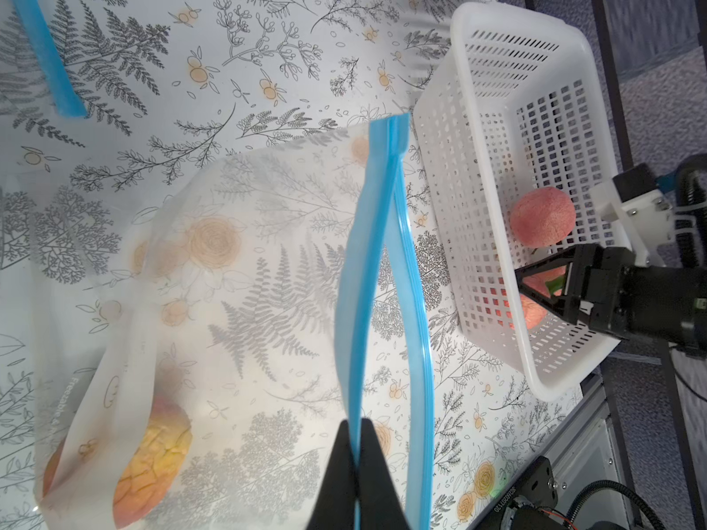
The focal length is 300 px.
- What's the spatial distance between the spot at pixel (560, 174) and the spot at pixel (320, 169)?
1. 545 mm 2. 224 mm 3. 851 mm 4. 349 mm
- 4
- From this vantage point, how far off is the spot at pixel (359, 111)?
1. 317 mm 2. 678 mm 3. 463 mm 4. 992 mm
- 1
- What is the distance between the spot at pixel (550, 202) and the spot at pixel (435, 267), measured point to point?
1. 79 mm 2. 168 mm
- 2
